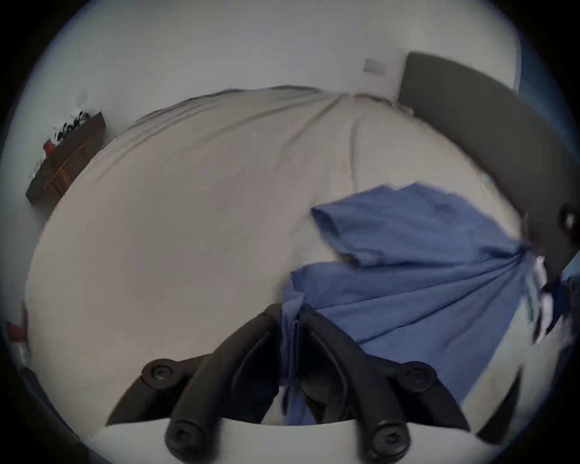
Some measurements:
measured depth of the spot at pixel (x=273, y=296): 14.9 cm
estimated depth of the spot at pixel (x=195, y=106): 64.1 cm
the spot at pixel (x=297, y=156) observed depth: 29.1 cm
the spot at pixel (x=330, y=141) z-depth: 34.0 cm
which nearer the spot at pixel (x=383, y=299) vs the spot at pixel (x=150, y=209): the spot at pixel (x=383, y=299)
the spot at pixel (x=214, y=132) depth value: 37.0 cm
